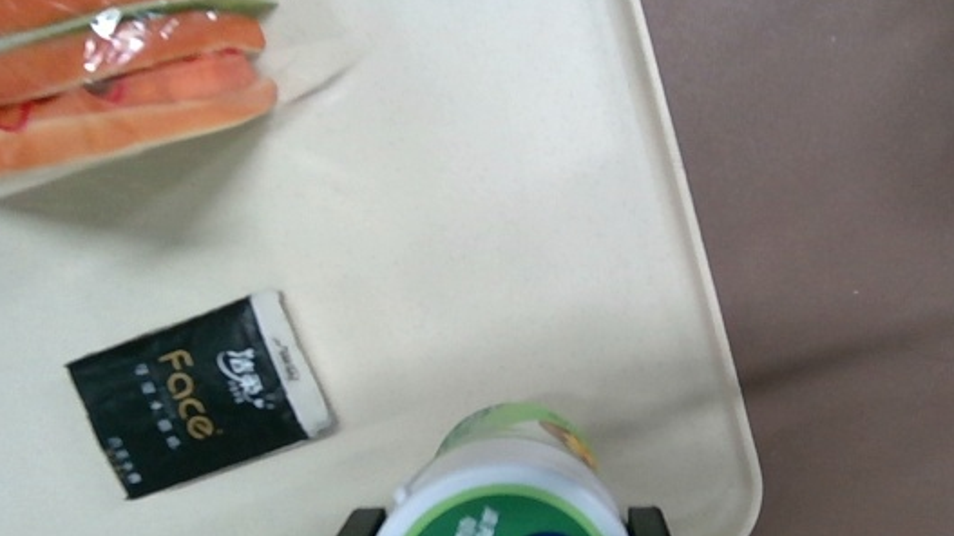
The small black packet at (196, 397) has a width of 52mm.
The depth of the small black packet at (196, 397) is 238mm.
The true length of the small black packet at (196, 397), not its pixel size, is 75mm.
